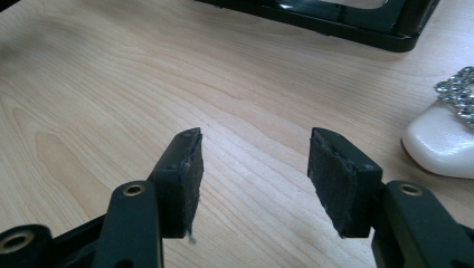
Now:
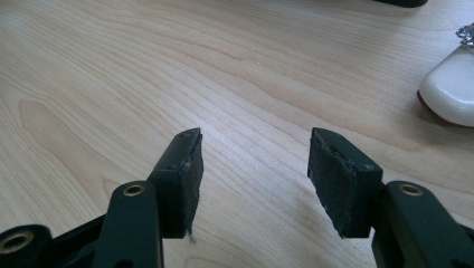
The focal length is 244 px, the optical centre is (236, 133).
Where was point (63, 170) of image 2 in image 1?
[72, 202]
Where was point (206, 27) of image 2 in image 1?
[209, 66]
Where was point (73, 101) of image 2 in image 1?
[84, 134]
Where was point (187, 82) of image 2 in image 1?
[189, 119]
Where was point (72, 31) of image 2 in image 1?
[86, 66]
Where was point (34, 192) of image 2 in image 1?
[45, 223]
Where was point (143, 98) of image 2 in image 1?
[149, 134]
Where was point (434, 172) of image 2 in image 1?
hidden
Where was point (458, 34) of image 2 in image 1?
[436, 88]
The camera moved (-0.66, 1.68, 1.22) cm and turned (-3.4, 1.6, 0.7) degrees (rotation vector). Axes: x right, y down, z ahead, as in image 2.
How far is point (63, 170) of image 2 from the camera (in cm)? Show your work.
Same point in image 1: (72, 202)
Lens distortion: small
With the camera's turn undone = (72, 202) rotated by (3.4, -1.6, -0.7) degrees = (65, 190)
Parallax in y = 190 - 170 = 20 px
Pixels from centre = 190 - 133 = 57 px
Depth = (focal length · move down - pixels from centre · move ahead) / parallax = (244 · 1.68 - 57 · 1.22) / 20 = (409.92 - 69.54) / 20 = 340.38 / 20 = 17.0 cm
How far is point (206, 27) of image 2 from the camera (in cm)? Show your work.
Same point in image 1: (209, 66)
Lens distortion: small
With the camera's turn undone = (209, 66) rotated by (3.4, -1.6, -0.7) degrees = (201, 50)
Parallax in y = 50 - 27 = 23 px
Pixels from centre = 50 - 133 = -83 px
Depth = (focal length · move down - pixels from centre · move ahead) / parallax = (244 · 1.68 - (-83) · 1.22) / 23 = (409.92 - (-101.26)) / 23 = 511.18 / 23 = 22.2 cm
